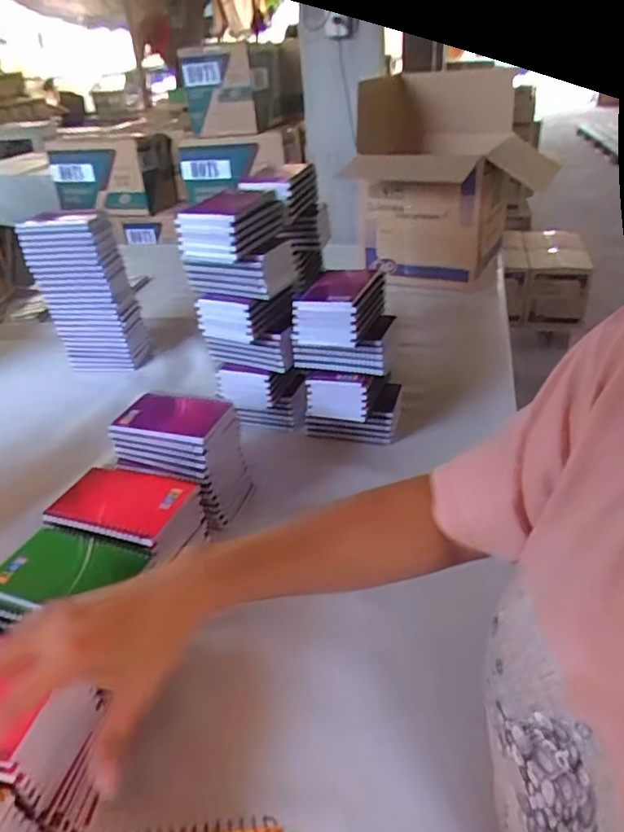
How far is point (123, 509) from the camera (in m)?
0.559
